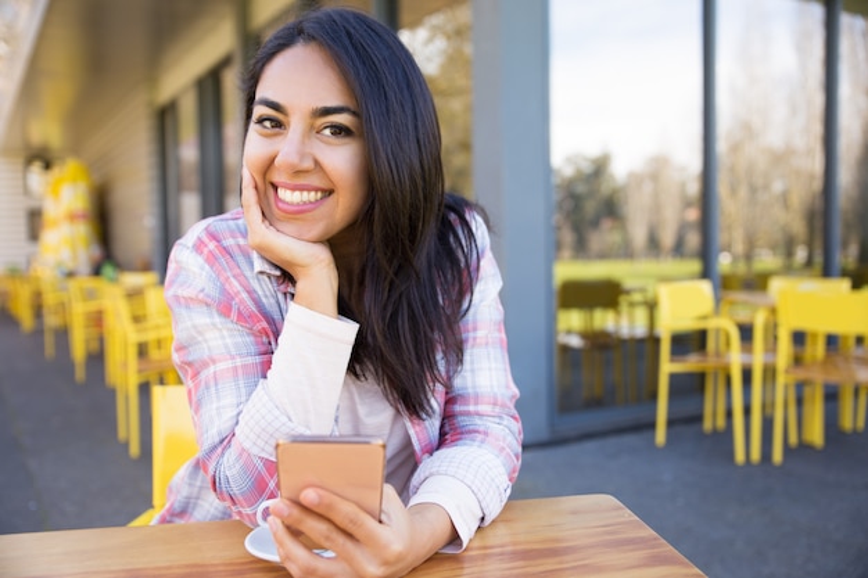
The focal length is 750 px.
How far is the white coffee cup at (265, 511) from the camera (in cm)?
94.8
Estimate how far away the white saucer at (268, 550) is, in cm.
84.5
